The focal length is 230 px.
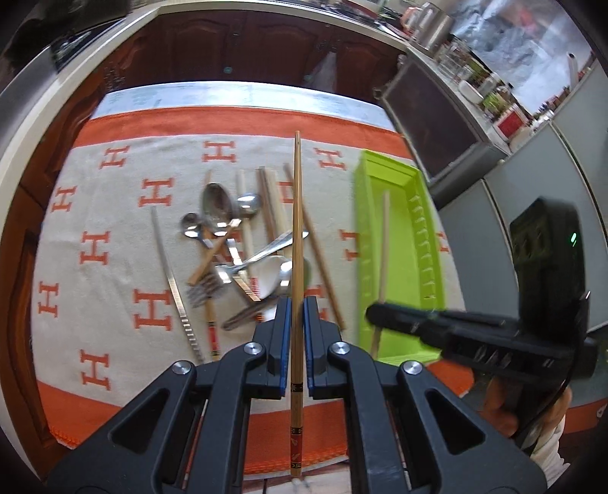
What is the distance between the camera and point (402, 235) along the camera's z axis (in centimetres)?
33.7

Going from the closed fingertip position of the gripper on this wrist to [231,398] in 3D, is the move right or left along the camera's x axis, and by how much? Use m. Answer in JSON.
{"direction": "left", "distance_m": 0.018}

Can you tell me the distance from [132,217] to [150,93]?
11.67 inches

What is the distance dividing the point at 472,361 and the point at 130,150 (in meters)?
0.437

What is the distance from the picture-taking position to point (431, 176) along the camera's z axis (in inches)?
29.76

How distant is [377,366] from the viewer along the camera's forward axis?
70 millimetres

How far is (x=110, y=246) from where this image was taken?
0.714 feet

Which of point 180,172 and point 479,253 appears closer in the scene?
point 180,172

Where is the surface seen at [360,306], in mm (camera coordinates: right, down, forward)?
(77, 83, 271)

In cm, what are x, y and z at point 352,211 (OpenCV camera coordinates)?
(7.9, -3.9, 33.0)

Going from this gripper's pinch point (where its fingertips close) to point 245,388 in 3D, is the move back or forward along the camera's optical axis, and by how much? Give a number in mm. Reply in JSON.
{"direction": "back", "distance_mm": 69}

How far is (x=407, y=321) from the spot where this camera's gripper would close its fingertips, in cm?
7.4

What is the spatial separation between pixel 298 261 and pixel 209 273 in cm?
14.3

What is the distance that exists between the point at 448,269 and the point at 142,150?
53.6cm

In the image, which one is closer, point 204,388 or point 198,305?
point 204,388

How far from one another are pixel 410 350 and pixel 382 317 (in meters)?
0.178

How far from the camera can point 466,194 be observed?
630 mm

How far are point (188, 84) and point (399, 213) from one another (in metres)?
0.477

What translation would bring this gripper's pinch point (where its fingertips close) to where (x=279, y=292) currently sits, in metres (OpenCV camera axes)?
(-0.018, 0.020, 0.102)

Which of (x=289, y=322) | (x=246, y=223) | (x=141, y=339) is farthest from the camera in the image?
(x=246, y=223)

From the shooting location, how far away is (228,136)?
327 millimetres

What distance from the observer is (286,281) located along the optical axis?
0.237m

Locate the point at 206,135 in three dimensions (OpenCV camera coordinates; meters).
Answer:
(-0.141, -0.159, 0.317)

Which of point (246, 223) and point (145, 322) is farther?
point (246, 223)

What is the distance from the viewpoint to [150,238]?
238 mm

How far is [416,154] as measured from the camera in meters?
0.813

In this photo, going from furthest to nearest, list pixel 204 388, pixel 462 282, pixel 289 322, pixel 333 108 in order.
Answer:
pixel 462 282
pixel 333 108
pixel 289 322
pixel 204 388
